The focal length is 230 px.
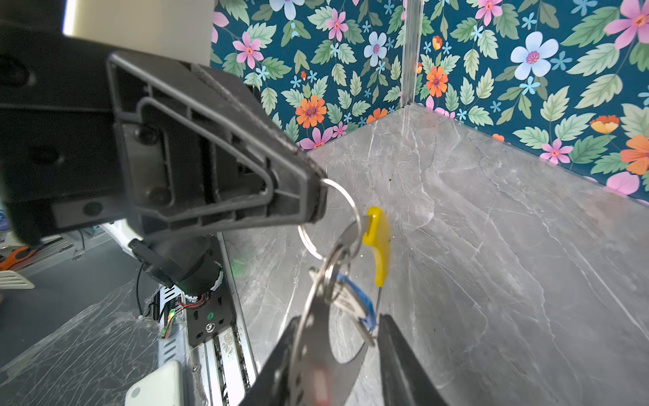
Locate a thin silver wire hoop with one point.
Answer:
[350, 200]

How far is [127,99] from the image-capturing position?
7.5cm

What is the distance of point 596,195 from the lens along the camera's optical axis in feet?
1.483

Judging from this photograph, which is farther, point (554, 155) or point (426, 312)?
point (554, 155)

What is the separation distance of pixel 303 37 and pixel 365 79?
240 mm

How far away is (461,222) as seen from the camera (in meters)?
0.449

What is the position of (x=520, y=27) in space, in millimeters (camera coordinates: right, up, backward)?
(398, 351, -505)

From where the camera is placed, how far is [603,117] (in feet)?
1.474

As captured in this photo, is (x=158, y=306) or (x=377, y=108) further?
(x=377, y=108)

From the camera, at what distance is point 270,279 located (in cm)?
42.0

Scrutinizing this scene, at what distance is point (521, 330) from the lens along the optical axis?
0.317 meters

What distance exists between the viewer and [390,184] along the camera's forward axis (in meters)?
0.548

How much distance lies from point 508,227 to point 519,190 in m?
0.110

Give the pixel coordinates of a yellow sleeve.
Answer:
(379, 246)

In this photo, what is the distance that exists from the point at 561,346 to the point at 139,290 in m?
0.682

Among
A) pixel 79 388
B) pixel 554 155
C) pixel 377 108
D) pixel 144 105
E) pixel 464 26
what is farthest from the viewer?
pixel 377 108

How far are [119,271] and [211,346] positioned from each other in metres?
0.286

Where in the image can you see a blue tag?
(361, 303)

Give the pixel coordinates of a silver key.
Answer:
[355,234]

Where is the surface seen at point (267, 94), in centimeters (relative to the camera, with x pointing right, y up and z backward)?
(-19.9, 26.0, -62.1)

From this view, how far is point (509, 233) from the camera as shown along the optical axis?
0.419 metres
